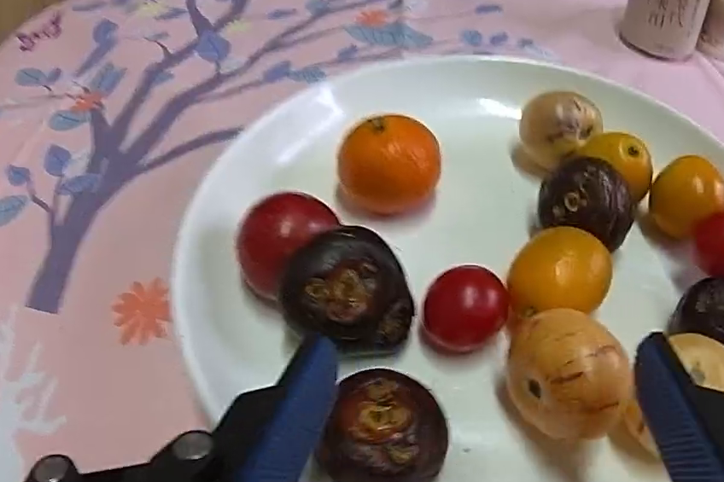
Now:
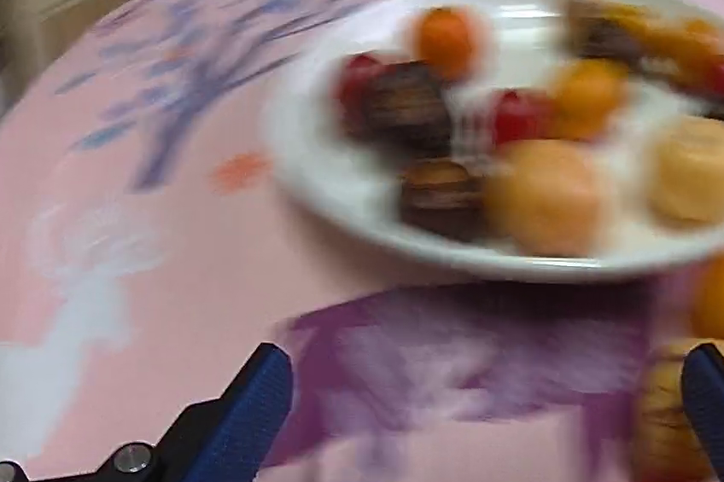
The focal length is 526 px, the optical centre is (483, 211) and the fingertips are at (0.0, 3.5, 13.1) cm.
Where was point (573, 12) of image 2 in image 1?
[550, 136]
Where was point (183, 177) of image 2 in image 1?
[80, 303]
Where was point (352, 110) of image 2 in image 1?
[271, 284]
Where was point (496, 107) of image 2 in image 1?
[452, 296]
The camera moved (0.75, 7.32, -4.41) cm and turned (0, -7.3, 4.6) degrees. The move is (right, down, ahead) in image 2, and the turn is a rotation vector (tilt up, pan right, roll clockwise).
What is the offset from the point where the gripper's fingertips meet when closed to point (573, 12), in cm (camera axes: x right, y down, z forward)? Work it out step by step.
Match in image 1: (550, 136)
Lens distortion: too large to triangulate
Estimated depth ≈ 28.0 cm
Right of the camera ≈ 5.1 cm
Down from the camera ≈ -11.3 cm
From the fingertips = (right, down, depth) - fingertips = (5.1, -11.3, 28.0) - (0.0, 3.5, 13.1) = (5.1, -14.8, 14.9) cm
Would the fingertips close on that exact spot? no
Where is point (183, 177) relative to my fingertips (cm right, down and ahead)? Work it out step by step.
Match in image 1: (80, 303)
Lens distortion: too large to triangulate
Estimated depth ≈ 24.8 cm
Right of the camera ≈ -16.0 cm
Down from the camera ≈ -1.8 cm
From the fingertips = (right, down, depth) - fingertips = (-16.0, -1.8, 24.8) - (0.0, 3.5, 13.1) = (-16.0, -5.3, 11.7) cm
Would the fingertips close on that exact spot? no
